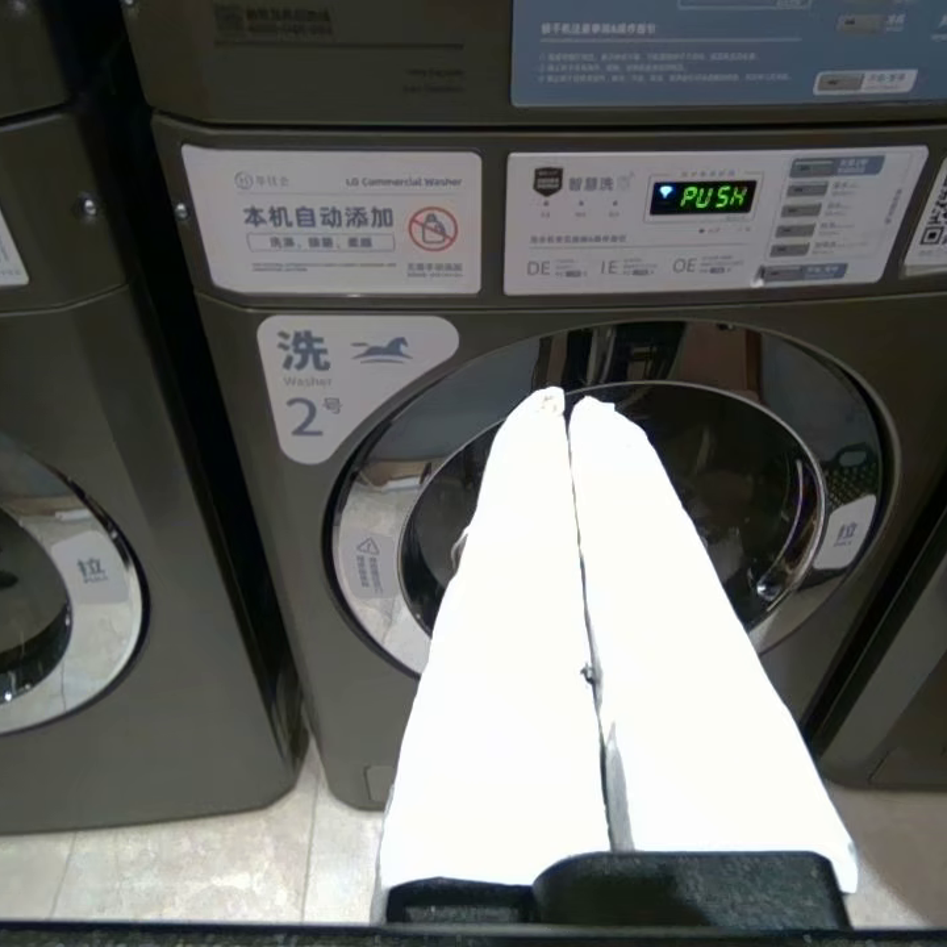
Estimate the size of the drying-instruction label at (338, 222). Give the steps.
Real size ≈ 18.9 cm
Edge pixels: (195, 219), (479, 225)
Size in the image = √((479 - 195)² + (225 - 219)²) = 284 px
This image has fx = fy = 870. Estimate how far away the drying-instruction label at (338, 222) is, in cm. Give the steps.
Depth = focal length × real size / size in the image = 870 × 18.9 / 284 = 57.9 cm
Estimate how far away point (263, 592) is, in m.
1.029
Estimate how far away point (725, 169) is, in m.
0.558
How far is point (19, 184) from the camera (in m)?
0.551
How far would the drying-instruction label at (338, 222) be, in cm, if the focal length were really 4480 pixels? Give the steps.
Depth = focal length × real size / size in the image = 4480 × 18.9 / 284 = 298.1 cm
